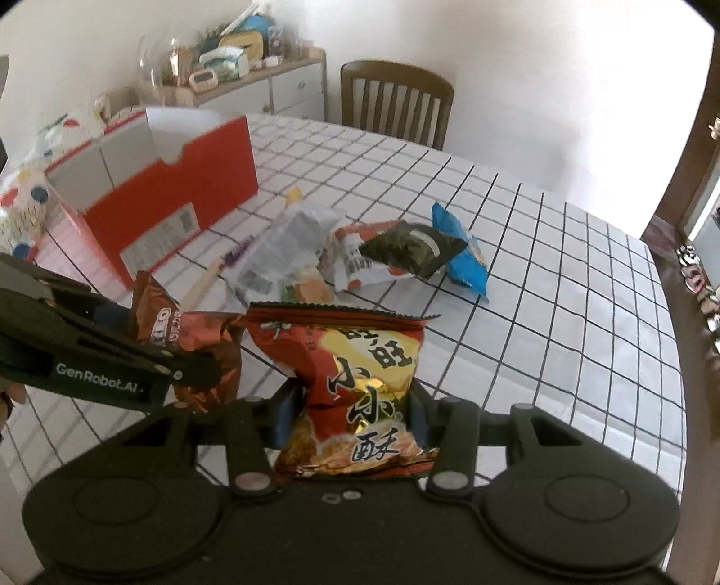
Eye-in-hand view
[request] Distance from camera to the checked tablecloth at (563,315) minus distance to the red-and-gold crisp bag at (356,383): what is it?
[reply] approximately 0.164m
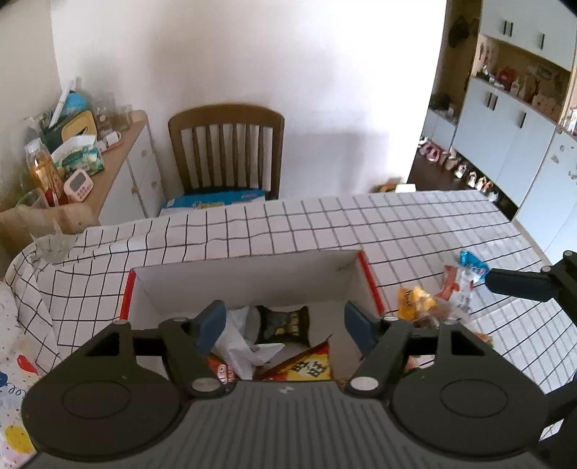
[request] Distance from camera to the spot at (320,11) minus distance to the spot at (330,227): what is it?
[reply] approximately 0.217m
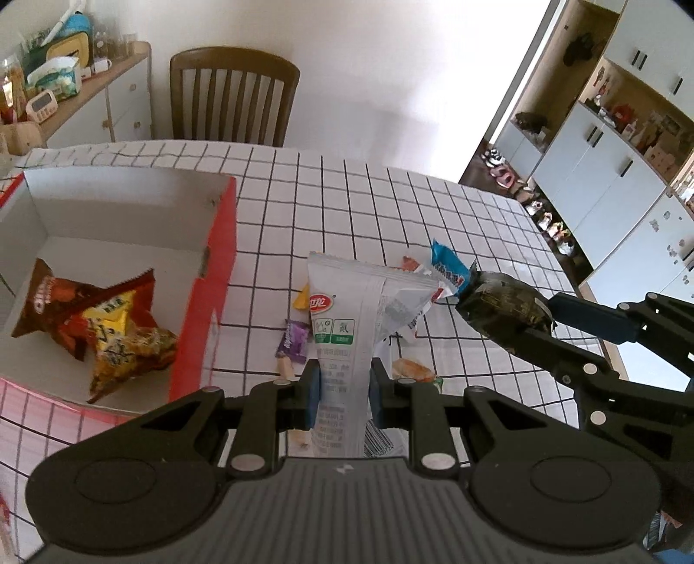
[request] Distance from camera to the spot at (322,210) minus distance to the spot at (123,322): what is it?
[reply] approximately 0.213m
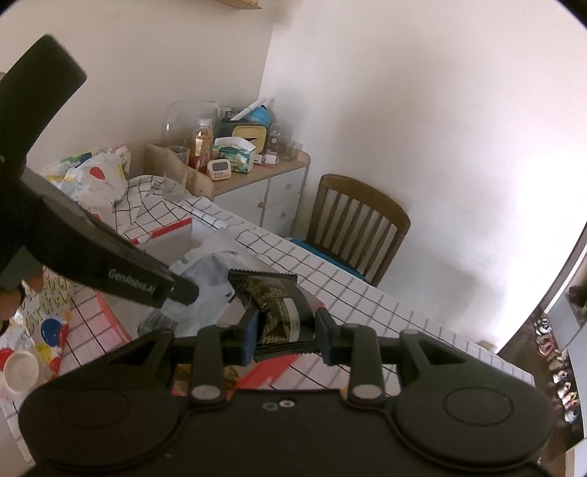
[request] Distance from camera to the colourful printed bag at (91,180) minus distance to the black snack packet at (273,300): what is it?
[reply] approximately 0.359m
